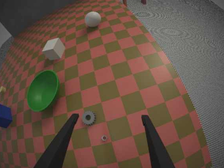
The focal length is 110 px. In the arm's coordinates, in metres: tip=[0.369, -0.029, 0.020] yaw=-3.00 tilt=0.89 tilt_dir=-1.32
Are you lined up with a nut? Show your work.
Nut: pixel (103, 138)
Where the gripper would land if it went straight down: (117, 123)
Offset right in the image ≈ -0.028 m
Offset up in the image ≈ -0.031 m
Image right, in the arm's axes = (cos(yaw), sin(yaw)) = (cos(-3.00), sin(-3.00)) = (-0.990, -0.141)
Image up, in the arm's axes = (-sin(yaw), cos(yaw)) = (0.141, -0.990)
Move = offset right × image right + offset up × image up = -0.028 × (-0.990, -0.141) + (-0.031) × (0.141, -0.990) = (0.023, 0.035) m
Target = tip + move = (0.369, -0.029) + (0.023, 0.035) = (0.392, 0.006) m
Length of the move = √(0.023² + 0.035²) = 0.042 m
Lined up (within 0.02 m)? 0.042 ≥ 0.02, so no
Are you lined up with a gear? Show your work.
Gear: pixel (86, 116)
Where the gripper would land if it went straight down: (117, 123)
Offset right in the image ≈ -0.064 m
Offset up in the image ≈ 0.011 m
Image right, in the arm's axes = (cos(yaw), sin(yaw)) = (cos(-3.00), sin(-3.00)) = (-0.990, -0.141)
Image up, in the arm's axes = (-sin(yaw), cos(yaw)) = (0.141, -0.990)
Move = offset right × image right + offset up × image up = -0.064 × (-0.990, -0.141) + 0.011 × (0.141, -0.990) = (0.065, -0.002) m
Target = tip + move = (0.369, -0.029) + (0.065, -0.002) = (0.434, -0.031) m
Length of the move = √(0.065² + (-0.002)²) = 0.065 m
Lined up (within 0.02 m)? 0.065 ≥ 0.02, so no
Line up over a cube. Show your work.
Cube: pixel (53, 49)
Where the gripper would land if it went straight down: (117, 123)
Offset right in the image ≈ -0.180 m
Offset up in the image ≈ 0.187 m
Image right, in the arm's axes = (cos(yaw), sin(yaw)) = (cos(-3.00), sin(-3.00)) = (-0.990, -0.141)
Image up, in the arm's axes = (-sin(yaw), cos(yaw)) = (0.141, -0.990)
Move = offset right × image right + offset up × image up = -0.180 × (-0.990, -0.141) + 0.187 × (0.141, -0.990) = (0.205, -0.160) m
Target = tip + move = (0.369, -0.029) + (0.205, -0.160) = (0.574, -0.189) m
Length of the move = √(0.205² + (-0.160)²) = 0.260 m
Lined up before the move (within 0.02 m)? 0.260 ≥ 0.02, so no
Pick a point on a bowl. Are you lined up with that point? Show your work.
Bowl: pixel (43, 90)
Where the gripper would land if it went straight down: (117, 123)
Offset right in the image ≈ -0.207 m
Offset up in the image ≈ 0.075 m
Image right, in the arm's axes = (cos(yaw), sin(yaw)) = (cos(-3.00), sin(-3.00)) = (-0.990, -0.141)
Image up, in the arm's axes = (-sin(yaw), cos(yaw)) = (0.141, -0.990)
Move = offset right × image right + offset up × image up = -0.207 × (-0.990, -0.141) + 0.075 × (0.141, -0.990) = (0.216, -0.045) m
Target = tip + move = (0.369, -0.029) + (0.216, -0.045) = (0.585, -0.074) m
Length of the move = √(0.216² + (-0.045)²) = 0.221 m
Lined up (within 0.02 m)? 0.221 ≥ 0.02, so no
